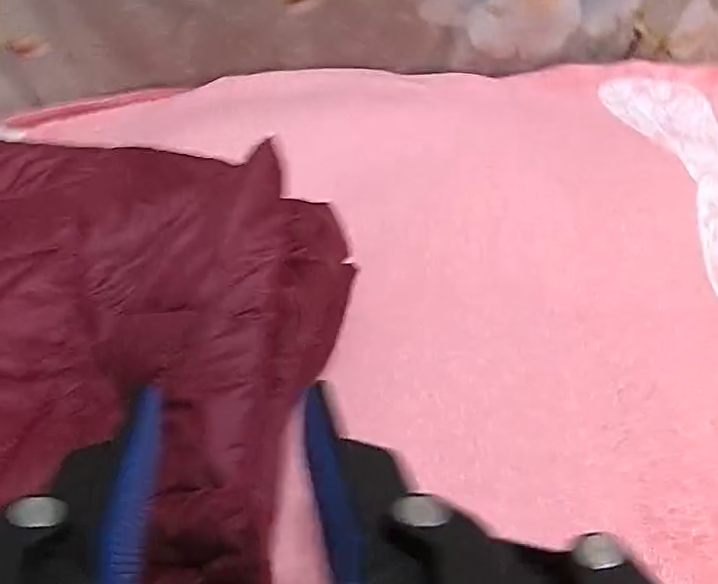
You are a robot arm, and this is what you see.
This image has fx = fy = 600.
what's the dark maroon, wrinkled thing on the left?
a piece of maroon fabric, maybe a folded garment

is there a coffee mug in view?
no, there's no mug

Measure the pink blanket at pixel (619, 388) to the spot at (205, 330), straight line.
approx. 18.2 cm

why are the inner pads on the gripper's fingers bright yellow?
they aren't yellow, the inner pads are blue.

